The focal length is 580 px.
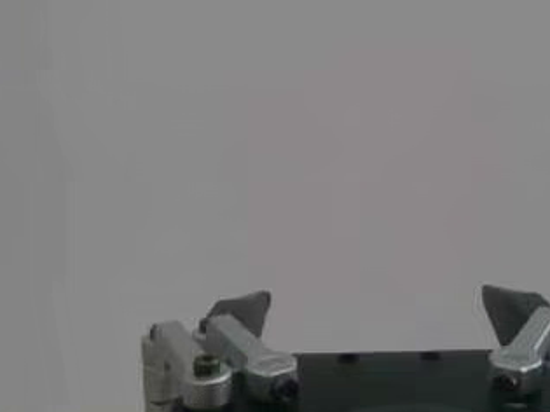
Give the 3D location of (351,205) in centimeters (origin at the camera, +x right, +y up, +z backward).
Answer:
(7.4, 0.1, -54.7)

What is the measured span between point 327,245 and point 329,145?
9.5 cm

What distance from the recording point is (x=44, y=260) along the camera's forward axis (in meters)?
0.574

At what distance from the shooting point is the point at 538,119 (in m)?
0.539

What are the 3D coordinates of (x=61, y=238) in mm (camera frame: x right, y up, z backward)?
(-193, -29, -574)

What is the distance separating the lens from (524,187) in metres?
0.534

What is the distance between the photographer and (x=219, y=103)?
1.864ft

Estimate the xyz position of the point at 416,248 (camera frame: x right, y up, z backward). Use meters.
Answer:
(0.134, -0.041, -0.538)

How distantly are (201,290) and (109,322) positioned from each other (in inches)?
3.44

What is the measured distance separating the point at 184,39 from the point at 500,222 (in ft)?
1.161

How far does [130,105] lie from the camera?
577 millimetres

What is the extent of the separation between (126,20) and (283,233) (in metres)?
0.257

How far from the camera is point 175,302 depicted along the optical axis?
557mm

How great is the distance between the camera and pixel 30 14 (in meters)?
0.589

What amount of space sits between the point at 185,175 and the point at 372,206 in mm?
179

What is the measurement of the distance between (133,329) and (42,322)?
0.082m

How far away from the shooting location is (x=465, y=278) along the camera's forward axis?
0.531 metres

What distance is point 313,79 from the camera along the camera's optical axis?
56.0 cm
